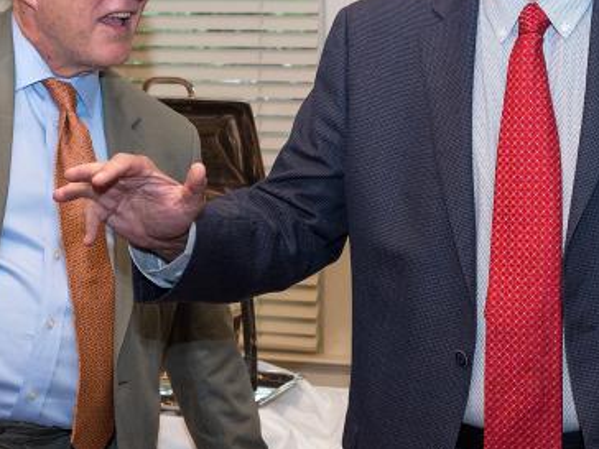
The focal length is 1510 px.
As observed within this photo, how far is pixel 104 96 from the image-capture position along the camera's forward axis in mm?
2089

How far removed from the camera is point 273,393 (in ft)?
9.44

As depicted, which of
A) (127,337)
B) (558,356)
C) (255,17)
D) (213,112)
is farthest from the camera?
(255,17)

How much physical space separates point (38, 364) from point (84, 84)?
1.29 feet

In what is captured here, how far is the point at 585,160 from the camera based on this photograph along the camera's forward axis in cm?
150

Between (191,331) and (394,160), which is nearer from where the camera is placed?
(394,160)

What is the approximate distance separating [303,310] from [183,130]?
8.36 feet

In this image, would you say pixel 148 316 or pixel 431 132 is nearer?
pixel 431 132

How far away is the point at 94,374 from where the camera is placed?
1.94m

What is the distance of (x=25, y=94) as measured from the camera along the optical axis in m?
2.01

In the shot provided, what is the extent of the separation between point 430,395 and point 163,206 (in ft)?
1.11

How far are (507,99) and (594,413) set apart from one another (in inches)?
13.0

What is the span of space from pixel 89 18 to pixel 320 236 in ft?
1.54

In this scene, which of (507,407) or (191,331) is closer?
(507,407)

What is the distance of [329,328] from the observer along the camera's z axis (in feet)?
15.4

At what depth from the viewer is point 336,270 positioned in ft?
15.4

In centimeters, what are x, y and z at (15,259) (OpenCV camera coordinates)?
(-37, 4, 195)

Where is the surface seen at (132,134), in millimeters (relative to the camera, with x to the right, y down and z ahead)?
(-231, -125, 2079)

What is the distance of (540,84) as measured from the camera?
5.10 ft

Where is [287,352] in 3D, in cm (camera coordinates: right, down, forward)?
(-4, 40, 471)

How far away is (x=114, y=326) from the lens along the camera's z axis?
1.97 metres

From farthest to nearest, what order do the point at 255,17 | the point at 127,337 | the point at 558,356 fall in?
the point at 255,17
the point at 127,337
the point at 558,356

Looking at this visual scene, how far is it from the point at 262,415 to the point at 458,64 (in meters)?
1.29
